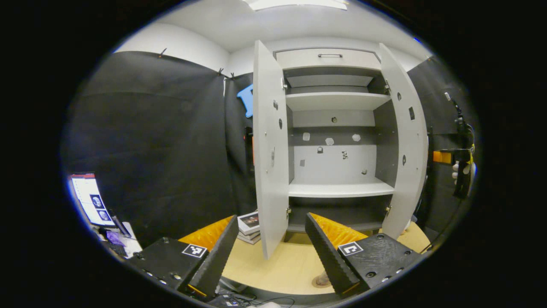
What depth would a depth sensor at the camera report for pixel <338, 134> in cm? Answer: 67.7 cm.
Which has more distance from the camera: pixel <201, 168> or the cabinet at <337, 188>? Answer: Pixel <201, 168>.
How far away from the viewer does pixel <335, 110> sit in cm? Answer: 66.9 cm.
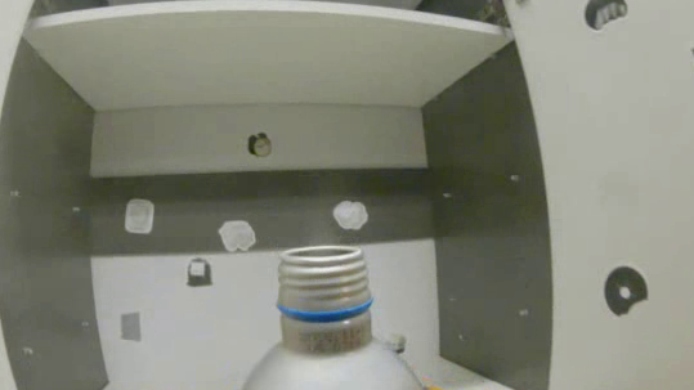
What depth would a depth sensor at the camera report for the cabinet at <271, 52> in cm? Answer: 39.9 cm.
Which has more distance from the camera: pixel <264, 260> or pixel <596, 323>? Answer: Pixel <264, 260>.
How far away from the viewer does pixel <586, 63> sit in cm? Answer: 27.6 cm.
